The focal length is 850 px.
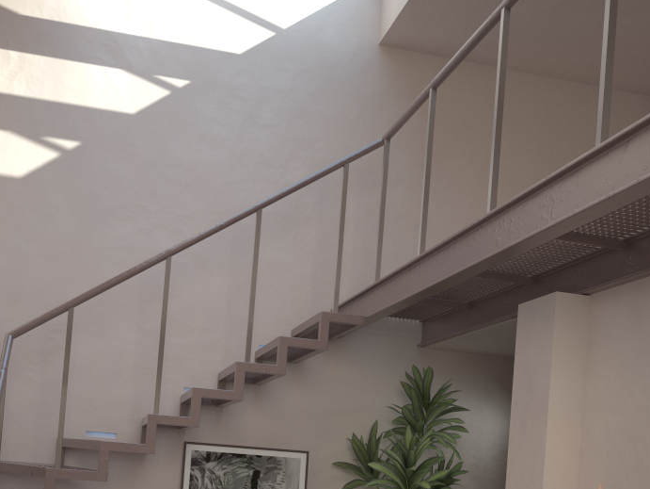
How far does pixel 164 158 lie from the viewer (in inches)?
248

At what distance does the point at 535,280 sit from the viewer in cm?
486

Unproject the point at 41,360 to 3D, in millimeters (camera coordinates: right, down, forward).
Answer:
(-1945, 778, 5780)

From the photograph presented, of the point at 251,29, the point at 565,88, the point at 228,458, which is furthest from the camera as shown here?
the point at 565,88

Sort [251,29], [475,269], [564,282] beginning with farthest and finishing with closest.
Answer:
[251,29]
[564,282]
[475,269]

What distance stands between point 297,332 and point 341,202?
1.01 metres

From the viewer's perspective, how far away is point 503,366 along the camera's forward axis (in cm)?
661

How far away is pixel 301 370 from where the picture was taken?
20.4ft

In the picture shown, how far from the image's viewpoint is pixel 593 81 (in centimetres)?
725

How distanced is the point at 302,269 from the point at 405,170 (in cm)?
113

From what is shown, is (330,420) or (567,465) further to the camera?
(330,420)

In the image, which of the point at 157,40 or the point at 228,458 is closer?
the point at 228,458

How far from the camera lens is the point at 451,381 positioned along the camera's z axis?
6477mm

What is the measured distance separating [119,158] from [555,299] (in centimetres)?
336

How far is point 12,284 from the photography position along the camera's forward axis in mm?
5852

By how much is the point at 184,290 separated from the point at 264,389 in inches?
35.7

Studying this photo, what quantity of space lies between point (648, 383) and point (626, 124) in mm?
4058

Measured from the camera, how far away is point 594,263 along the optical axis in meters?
4.29

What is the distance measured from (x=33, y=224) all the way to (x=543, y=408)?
3.70 metres

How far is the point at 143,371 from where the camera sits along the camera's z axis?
19.5 ft

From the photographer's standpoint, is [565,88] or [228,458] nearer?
[228,458]

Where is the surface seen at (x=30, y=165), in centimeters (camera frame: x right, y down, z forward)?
(-203, -53, 607)

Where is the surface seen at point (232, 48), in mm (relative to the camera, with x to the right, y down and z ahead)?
(-673, -1374, 6623)
